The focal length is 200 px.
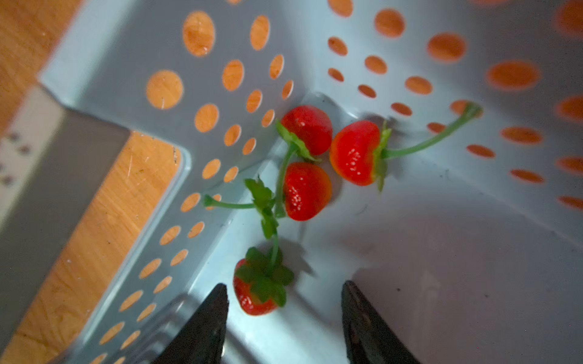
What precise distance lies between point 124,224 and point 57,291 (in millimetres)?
74

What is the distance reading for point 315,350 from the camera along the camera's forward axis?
0.328 ft

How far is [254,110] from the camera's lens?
0.08 metres

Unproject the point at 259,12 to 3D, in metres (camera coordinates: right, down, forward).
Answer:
(-0.008, -0.047, 0.063)

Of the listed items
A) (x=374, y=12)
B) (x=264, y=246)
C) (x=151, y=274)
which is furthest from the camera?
(x=264, y=246)

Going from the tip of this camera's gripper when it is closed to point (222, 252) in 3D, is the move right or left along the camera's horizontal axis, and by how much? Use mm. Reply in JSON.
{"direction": "left", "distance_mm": 36}

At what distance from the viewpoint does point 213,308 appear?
0.254ft

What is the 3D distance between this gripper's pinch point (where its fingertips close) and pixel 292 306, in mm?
15

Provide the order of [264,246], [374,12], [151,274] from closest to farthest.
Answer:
[374,12], [151,274], [264,246]

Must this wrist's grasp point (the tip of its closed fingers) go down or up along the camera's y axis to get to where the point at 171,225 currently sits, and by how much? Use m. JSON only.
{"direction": "up", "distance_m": 0.034}

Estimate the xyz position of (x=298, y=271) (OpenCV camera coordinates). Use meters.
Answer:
(0.006, 0.045, 0.106)

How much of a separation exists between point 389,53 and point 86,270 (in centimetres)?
21.5

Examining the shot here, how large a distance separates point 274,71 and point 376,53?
0.122 ft

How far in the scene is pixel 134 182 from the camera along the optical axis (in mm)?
143

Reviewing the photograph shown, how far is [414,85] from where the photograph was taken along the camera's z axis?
6.9 cm

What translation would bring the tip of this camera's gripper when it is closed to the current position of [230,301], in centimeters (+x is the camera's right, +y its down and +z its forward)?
(-3.1, 1.2, 1.7)

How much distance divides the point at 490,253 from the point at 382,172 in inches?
2.17

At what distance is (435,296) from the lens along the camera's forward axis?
3.56 inches

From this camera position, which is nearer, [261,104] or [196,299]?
[261,104]

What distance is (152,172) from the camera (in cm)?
14.0

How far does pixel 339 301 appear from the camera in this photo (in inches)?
3.93

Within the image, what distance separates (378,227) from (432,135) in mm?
44

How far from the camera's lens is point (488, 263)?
0.285 ft

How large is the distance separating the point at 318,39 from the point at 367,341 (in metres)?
0.10

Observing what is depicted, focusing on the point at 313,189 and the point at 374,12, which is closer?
the point at 374,12

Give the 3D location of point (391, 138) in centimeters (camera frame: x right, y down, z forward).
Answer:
(5.1, -1.8, 9.8)
